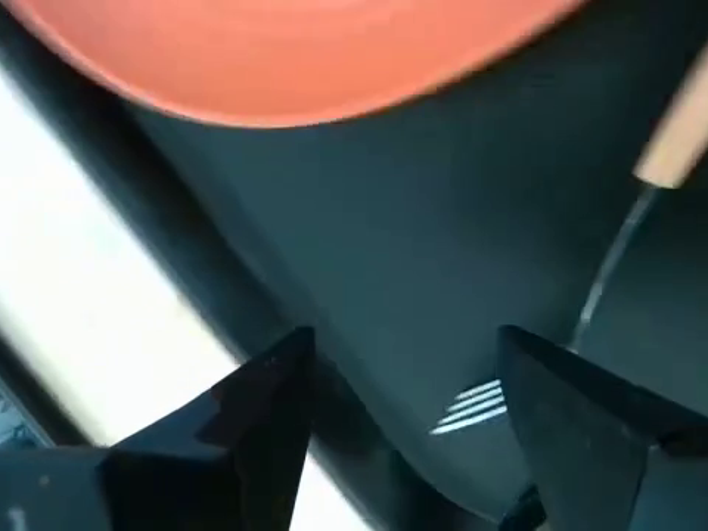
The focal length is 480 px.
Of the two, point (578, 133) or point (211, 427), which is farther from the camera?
point (578, 133)

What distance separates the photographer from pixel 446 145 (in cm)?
13.1

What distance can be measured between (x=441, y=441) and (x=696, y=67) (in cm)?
13.7

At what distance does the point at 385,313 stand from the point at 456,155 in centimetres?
6.0

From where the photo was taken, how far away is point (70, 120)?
0.651 ft

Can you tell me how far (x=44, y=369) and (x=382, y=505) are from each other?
273mm

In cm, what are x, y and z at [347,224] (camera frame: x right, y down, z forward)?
(-0.2, -1.3, 15.8)

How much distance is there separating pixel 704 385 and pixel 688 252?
0.037m

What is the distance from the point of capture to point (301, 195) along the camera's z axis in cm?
16.3

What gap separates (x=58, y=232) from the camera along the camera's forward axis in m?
0.252

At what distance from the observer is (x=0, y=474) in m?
0.035

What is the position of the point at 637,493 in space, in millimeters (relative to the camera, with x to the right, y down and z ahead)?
(37, 29, 59)

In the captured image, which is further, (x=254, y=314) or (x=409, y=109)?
(x=254, y=314)

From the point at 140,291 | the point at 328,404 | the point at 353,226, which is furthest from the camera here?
the point at 140,291

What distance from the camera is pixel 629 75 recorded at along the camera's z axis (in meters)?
0.103

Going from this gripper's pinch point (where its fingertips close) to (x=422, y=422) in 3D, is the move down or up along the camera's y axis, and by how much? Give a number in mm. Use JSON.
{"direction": "down", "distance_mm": 38}

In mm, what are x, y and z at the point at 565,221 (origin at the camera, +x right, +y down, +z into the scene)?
(55, -11, 122)

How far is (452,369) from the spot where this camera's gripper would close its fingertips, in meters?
0.056

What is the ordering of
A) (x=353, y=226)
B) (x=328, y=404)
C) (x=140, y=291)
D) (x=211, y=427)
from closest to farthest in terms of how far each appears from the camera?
(x=211, y=427), (x=353, y=226), (x=328, y=404), (x=140, y=291)

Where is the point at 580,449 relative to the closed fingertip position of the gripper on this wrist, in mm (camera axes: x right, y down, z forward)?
(22, 9, -36)

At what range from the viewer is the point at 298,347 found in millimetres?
91

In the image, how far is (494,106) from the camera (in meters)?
0.120

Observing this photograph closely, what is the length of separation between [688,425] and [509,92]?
8.6cm

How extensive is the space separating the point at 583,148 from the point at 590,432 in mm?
72

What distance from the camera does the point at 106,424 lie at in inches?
12.44

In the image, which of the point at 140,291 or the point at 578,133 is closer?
the point at 578,133

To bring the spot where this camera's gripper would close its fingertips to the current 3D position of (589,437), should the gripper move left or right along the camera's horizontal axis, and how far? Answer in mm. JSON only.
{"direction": "right", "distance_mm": 22}
